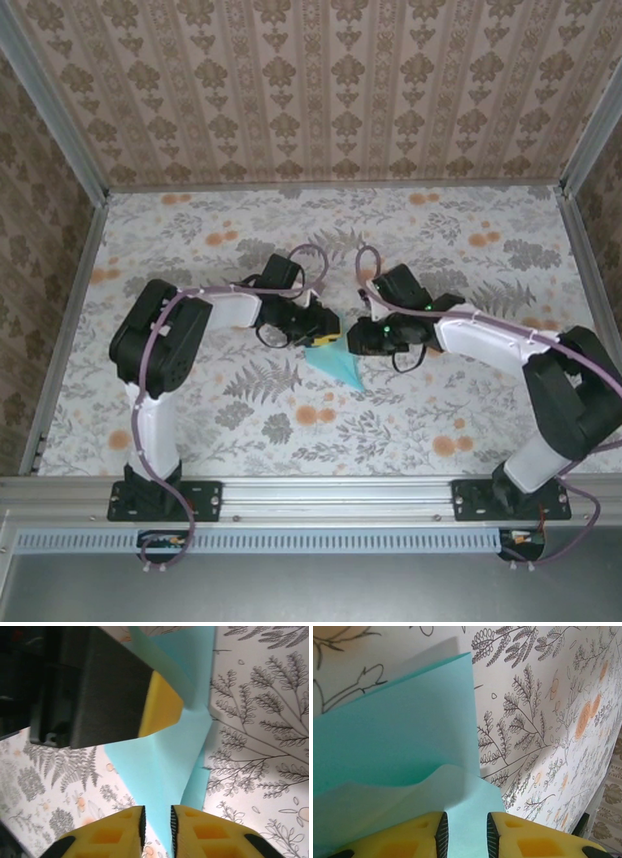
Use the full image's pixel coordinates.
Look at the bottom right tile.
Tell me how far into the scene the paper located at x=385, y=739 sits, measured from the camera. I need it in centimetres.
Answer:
Looks like 6.5 cm.
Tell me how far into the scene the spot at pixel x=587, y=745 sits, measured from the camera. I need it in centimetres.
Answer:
Looks like 29.8 cm.
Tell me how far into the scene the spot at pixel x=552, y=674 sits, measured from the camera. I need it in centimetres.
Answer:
Looks like 14.3 cm.
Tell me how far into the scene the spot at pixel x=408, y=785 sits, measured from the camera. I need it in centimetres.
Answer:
Looks like 7.8 cm.
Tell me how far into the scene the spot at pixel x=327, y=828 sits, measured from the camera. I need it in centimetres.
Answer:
Looks like 6.1 cm.
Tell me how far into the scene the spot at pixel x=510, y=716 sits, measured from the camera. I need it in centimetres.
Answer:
Looks like 11.9 cm.
